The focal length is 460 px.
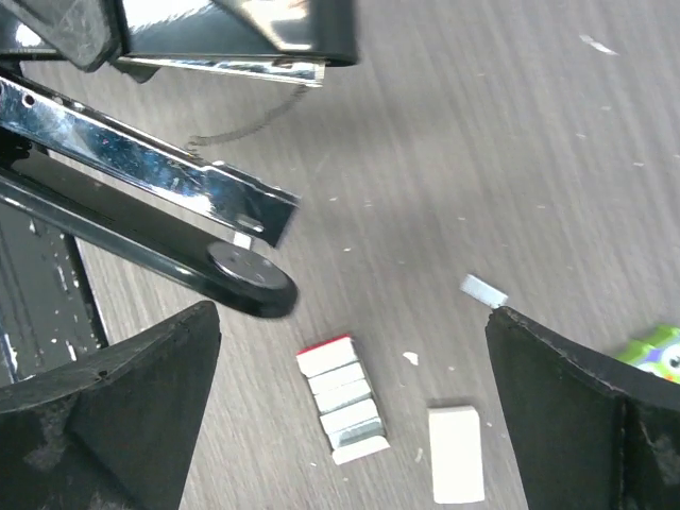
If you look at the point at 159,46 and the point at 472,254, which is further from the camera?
the point at 472,254

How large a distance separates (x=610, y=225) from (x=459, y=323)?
0.119 meters

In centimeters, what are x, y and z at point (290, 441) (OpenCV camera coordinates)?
(-3.2, 12.4, 30.5)

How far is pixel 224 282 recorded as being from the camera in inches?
5.51

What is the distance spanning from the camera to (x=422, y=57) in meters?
0.304

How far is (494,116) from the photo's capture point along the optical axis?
0.300 metres

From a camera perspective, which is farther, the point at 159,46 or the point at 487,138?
the point at 487,138

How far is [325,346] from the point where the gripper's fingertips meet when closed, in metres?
0.146

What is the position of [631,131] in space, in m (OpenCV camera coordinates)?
(0.193, -0.082, 0.294)

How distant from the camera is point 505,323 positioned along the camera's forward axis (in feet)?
0.434

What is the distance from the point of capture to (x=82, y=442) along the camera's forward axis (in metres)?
0.079

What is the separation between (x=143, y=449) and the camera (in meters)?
0.100

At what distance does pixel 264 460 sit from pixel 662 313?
0.282m

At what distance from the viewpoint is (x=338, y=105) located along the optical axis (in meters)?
0.307

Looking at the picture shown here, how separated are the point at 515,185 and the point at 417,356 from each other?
0.428ft

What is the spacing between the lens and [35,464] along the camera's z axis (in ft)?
0.222

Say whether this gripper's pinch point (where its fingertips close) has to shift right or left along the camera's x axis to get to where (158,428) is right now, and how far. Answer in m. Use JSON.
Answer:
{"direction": "left", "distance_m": 0.046}

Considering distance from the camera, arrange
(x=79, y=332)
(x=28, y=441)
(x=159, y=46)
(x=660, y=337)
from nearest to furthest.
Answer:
(x=28, y=441), (x=159, y=46), (x=660, y=337), (x=79, y=332)

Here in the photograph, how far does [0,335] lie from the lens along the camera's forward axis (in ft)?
1.035

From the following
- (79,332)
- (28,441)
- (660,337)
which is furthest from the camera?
(79,332)

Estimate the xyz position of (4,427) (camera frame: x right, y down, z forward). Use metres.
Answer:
(-0.044, 0.023, 0.062)

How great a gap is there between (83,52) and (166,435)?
0.102 meters

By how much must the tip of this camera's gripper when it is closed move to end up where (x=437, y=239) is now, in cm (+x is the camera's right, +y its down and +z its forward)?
(6.1, -3.0, 15.2)

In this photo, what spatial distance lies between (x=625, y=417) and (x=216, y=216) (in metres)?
0.121

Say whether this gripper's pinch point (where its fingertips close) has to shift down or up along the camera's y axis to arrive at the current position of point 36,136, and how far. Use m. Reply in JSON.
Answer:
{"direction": "up", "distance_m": 0.056}

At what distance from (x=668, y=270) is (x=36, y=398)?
1.126 ft
